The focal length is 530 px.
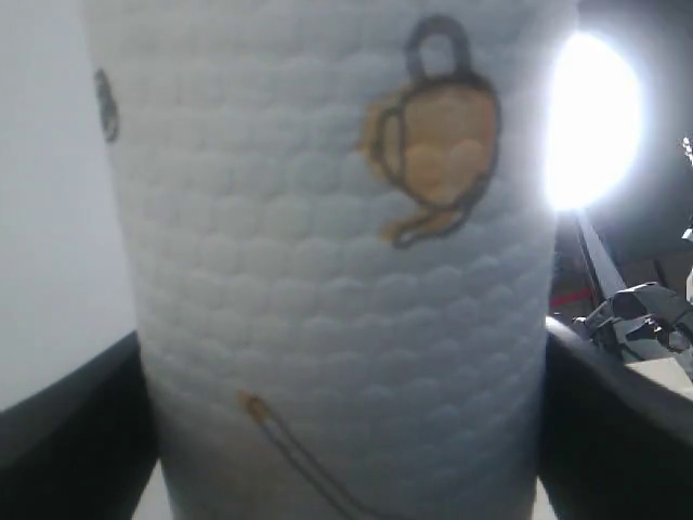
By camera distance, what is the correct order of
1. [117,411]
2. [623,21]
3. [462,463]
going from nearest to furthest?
[462,463], [117,411], [623,21]

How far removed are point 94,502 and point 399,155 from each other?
0.06 metres

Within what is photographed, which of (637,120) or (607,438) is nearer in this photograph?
(607,438)

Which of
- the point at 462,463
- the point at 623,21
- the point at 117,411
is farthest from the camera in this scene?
the point at 623,21

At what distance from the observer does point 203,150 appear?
0.207 feet

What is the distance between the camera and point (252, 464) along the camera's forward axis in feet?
0.20

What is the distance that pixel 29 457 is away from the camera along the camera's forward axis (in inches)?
2.48

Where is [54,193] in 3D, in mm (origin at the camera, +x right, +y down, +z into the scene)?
(-267, -39, 496)

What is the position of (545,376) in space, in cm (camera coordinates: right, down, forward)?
(3.4, 2.4, 9.0)

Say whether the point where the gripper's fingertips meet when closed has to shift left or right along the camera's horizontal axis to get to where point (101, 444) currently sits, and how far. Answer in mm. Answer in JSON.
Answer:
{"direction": "left", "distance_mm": 37}

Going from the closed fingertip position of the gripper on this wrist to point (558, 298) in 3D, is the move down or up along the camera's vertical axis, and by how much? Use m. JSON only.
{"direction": "down", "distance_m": 0.347}

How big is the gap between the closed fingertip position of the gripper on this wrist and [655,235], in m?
3.65

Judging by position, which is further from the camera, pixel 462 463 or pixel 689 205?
pixel 689 205

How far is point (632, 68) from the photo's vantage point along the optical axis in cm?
308.8

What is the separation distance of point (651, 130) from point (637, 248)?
70.5cm

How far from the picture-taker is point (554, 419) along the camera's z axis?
0.09 metres

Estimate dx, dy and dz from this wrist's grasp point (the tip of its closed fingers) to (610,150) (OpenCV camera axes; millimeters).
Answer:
(1521, -523, 2964)

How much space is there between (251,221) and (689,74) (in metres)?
3.69

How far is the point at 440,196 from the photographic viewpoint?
64mm

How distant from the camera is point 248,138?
6.1 cm

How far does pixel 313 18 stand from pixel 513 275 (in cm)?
4.2

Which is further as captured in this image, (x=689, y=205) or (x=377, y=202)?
(x=689, y=205)

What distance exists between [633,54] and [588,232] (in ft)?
3.51

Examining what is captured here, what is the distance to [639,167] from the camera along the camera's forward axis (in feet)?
10.46

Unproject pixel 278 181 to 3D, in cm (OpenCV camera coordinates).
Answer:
(-0.8, -0.6, 6.2)

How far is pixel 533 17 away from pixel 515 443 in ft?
0.20

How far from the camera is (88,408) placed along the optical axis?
0.244 ft
